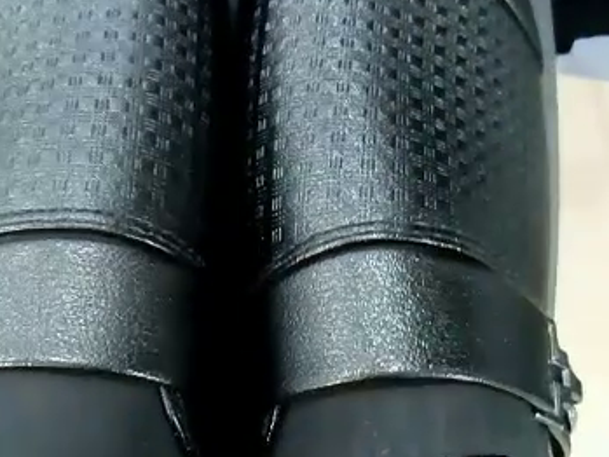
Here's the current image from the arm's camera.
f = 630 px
Question: Out of the surface at (496,140) and the surface at (27,433), which is closer in?
1) the surface at (27,433) 2) the surface at (496,140)
Answer: 1

Question: How far is the surface at (178,178) from me, looking through this camera?
1) 20.3 cm 2) 12.2 cm 3) 33.6 cm
Answer: 2

Question: How much distance separates the camera from the surface at (423,170)?
1) 8.1 cm 2) 12.0 cm 3) 5.5 cm 4) 17.8 cm
Answer: 2

